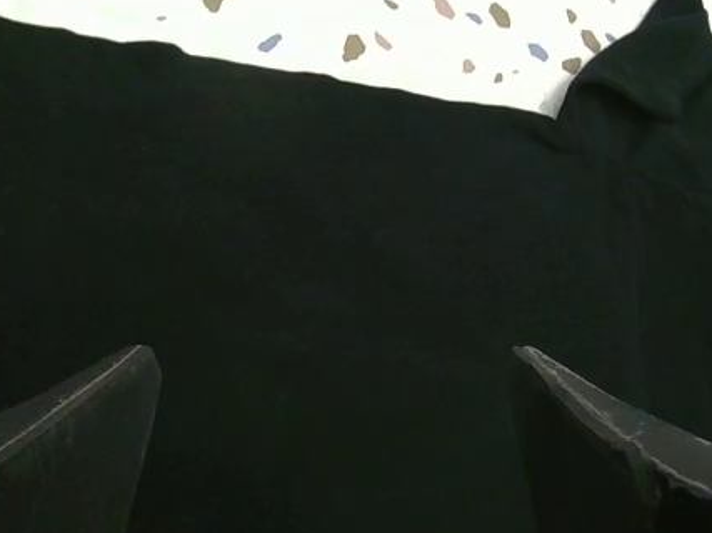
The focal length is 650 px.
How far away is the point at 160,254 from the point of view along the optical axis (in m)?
0.270

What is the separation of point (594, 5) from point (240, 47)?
0.259 meters

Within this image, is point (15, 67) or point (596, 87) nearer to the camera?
point (15, 67)

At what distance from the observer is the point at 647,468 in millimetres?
80

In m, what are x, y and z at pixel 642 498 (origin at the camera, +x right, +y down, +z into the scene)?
(0.035, 0.029, 0.079)

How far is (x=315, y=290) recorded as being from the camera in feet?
0.958

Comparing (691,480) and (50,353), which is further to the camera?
(50,353)

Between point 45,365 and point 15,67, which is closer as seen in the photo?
point 45,365

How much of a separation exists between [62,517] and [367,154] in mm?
248

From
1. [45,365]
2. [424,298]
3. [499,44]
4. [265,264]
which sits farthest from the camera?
[499,44]

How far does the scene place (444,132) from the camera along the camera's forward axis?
346 mm

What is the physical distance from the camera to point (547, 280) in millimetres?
341

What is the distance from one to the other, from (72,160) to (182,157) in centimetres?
4.5

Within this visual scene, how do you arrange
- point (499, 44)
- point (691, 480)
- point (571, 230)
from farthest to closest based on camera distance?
point (499, 44) > point (571, 230) > point (691, 480)

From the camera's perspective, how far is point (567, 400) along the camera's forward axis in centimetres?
10.7

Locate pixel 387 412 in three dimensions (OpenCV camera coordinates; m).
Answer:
(0.014, 0.064, 0.286)

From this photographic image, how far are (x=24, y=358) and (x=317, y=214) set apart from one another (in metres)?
0.136

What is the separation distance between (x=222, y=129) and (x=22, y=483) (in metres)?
0.230

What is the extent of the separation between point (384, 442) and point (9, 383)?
0.486 ft

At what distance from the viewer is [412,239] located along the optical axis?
31.9 centimetres

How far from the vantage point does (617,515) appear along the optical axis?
0.087m

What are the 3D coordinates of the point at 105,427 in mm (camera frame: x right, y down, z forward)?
(-45, 29, 117)

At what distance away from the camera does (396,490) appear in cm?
27.6
